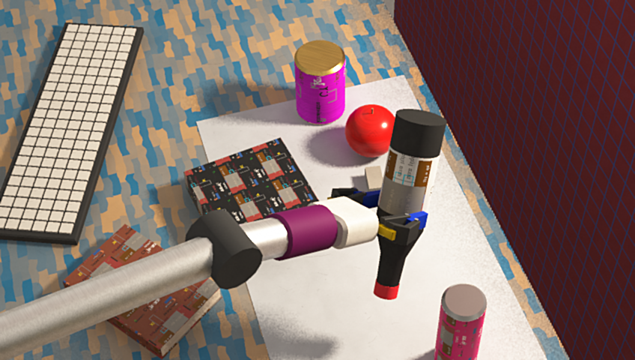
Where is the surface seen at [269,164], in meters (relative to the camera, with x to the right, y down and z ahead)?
(-0.068, -0.022, 1.515)

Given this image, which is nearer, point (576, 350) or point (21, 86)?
point (21, 86)

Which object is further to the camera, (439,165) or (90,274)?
(439,165)

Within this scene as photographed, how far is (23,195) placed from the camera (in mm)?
1513

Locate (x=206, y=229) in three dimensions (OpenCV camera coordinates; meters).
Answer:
(-0.112, 0.049, 1.082)

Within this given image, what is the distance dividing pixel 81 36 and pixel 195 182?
1.270 feet

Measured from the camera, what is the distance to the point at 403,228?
120.5 cm

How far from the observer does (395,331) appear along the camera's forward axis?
4.524 feet

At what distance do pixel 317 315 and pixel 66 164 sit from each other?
0.440m

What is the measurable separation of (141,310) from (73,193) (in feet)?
0.767

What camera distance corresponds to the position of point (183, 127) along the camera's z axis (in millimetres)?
1616

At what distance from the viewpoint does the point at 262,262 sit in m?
1.451

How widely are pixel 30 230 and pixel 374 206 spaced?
49.7 centimetres

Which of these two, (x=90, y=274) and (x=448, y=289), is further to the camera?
(x=90, y=274)

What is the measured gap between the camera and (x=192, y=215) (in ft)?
4.944

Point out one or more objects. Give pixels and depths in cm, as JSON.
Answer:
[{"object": "bottle", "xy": [406, 186], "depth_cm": 124.8}]

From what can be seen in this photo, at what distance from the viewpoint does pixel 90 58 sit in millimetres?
1693

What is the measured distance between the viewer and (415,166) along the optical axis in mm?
1239
